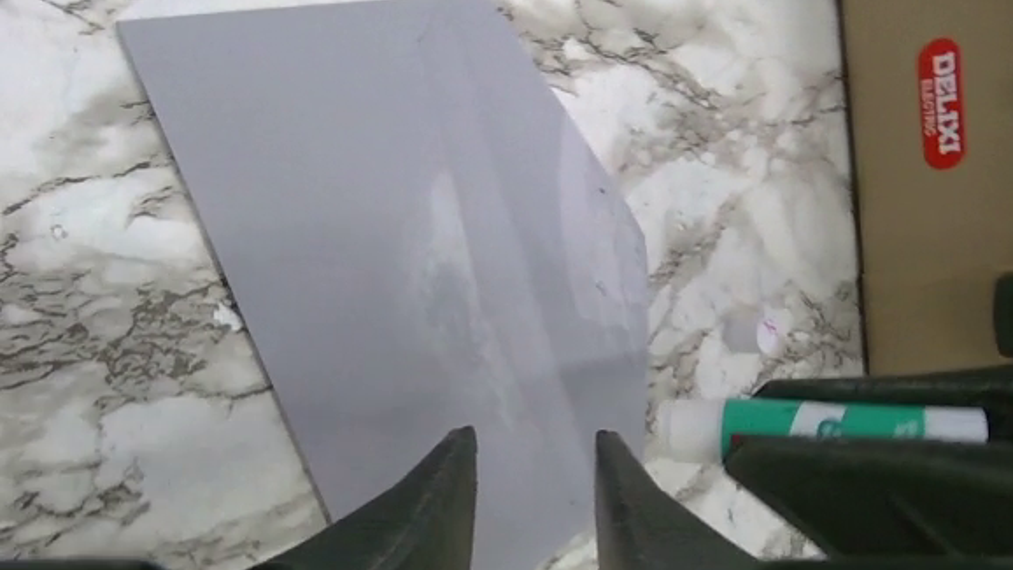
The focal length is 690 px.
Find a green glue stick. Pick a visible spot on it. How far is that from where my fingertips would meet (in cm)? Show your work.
Where the fingertips would meet: at (535, 446), depth ≈ 14.9 cm
Green glue stick: at (698, 430), depth ≈ 17.9 cm
Forward = object depth - fingertip depth = 17.9 - 14.9 = 3.0 cm
Right of the fingertips ≈ 4.1 cm
Down from the fingertips ≈ 0.0 cm
Distance = sqrt(forward^2 + right^2 + down^2) = sqrt(3.0^2 + 4.1^2 + 0.0^2) = 5.1 cm
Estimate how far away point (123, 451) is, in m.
0.186
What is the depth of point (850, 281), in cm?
49.5
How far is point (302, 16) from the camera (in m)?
0.217
